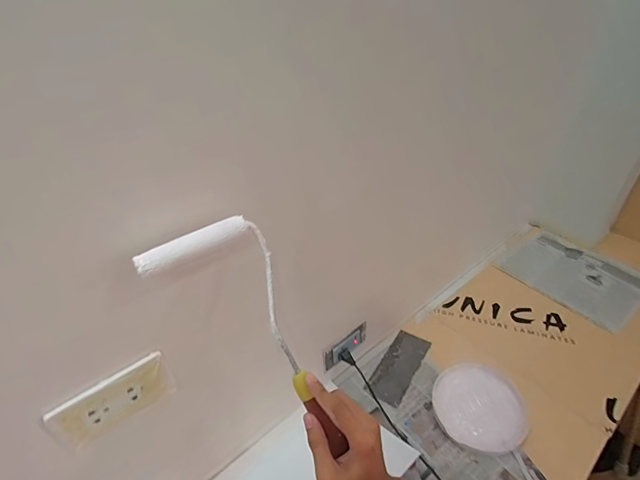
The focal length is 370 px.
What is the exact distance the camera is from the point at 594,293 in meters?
0.942

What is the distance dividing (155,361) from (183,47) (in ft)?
2.041

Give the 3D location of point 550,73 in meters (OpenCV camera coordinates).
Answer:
(0.664, -0.480, 1.042)

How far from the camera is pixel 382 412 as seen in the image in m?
0.682

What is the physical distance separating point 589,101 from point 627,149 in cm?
15.7

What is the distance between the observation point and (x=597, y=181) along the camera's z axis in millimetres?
1104

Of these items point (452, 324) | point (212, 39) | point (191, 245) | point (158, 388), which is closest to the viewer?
point (191, 245)

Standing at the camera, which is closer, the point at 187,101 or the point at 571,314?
the point at 187,101

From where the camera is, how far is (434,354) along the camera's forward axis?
84.3 cm

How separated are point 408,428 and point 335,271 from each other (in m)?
0.389

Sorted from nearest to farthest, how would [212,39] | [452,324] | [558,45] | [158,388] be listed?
[158,388], [212,39], [452,324], [558,45]

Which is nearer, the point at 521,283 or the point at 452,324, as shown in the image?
the point at 452,324

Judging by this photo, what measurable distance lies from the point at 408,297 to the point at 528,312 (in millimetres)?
296

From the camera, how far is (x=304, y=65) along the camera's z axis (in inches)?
33.65

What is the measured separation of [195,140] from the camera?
2.714 ft

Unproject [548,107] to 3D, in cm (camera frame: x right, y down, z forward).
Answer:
(69.0, -40.1, 109.7)

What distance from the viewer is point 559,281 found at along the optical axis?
985 mm

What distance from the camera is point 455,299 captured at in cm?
95.0

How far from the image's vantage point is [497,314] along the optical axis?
2.992ft

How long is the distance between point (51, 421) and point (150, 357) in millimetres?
103

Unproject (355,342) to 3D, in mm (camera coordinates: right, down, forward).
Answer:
(73, 208, 760)

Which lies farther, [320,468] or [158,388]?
[158,388]

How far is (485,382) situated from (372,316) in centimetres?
28.8
